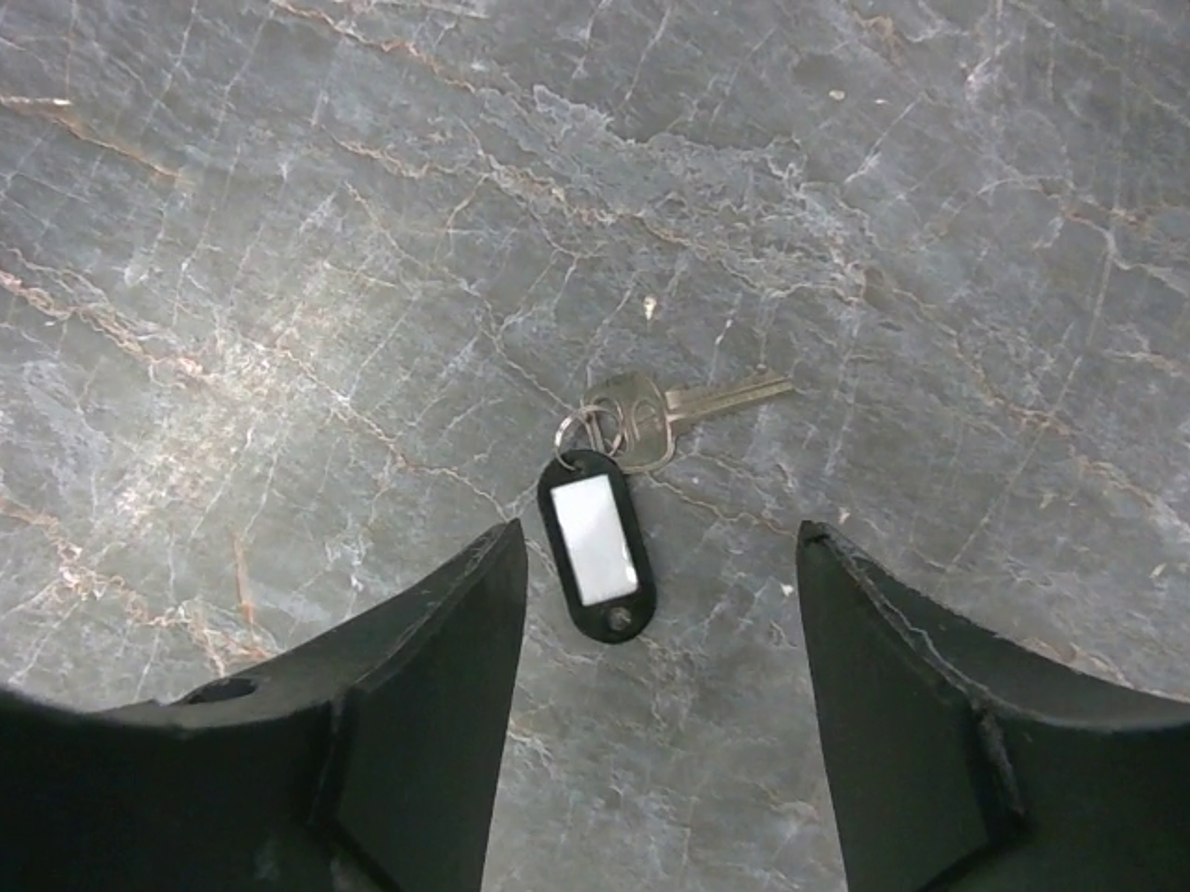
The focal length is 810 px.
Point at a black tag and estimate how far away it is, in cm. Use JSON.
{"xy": [582, 491], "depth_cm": 19.5}
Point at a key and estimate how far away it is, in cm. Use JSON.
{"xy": [659, 413], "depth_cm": 20.0}
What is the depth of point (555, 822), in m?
0.198
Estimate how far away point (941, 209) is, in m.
0.212
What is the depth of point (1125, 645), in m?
0.220
